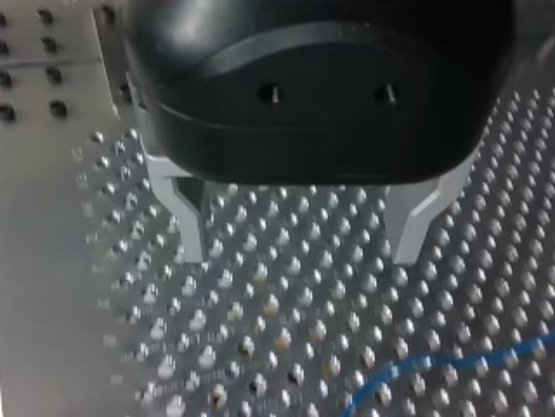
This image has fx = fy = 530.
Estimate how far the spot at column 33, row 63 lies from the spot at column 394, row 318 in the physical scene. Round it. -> Approximately 28 cm.
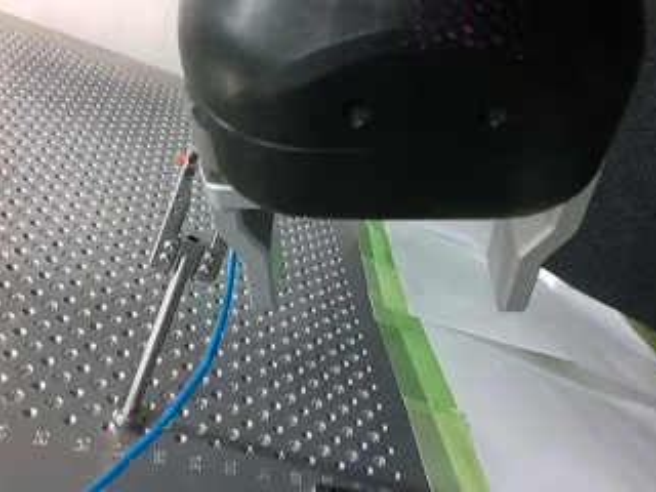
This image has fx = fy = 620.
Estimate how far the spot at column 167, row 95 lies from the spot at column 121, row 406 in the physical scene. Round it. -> Approximately 53 cm.
